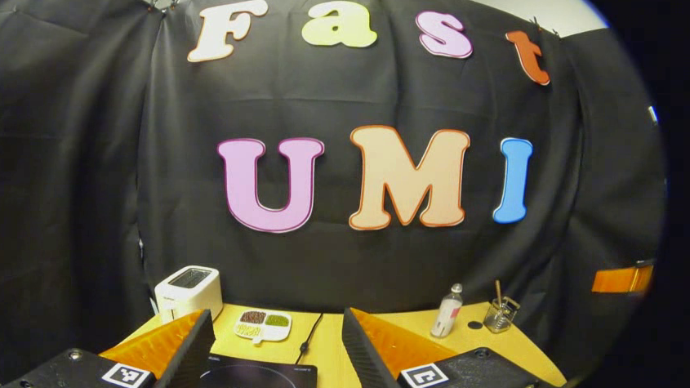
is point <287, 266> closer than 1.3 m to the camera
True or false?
true
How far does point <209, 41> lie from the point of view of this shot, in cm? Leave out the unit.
71.9
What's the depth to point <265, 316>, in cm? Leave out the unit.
68.3
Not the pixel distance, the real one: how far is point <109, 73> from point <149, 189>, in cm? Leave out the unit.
51.9
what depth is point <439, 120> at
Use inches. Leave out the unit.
30.7
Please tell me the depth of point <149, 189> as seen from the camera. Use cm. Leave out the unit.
72.6
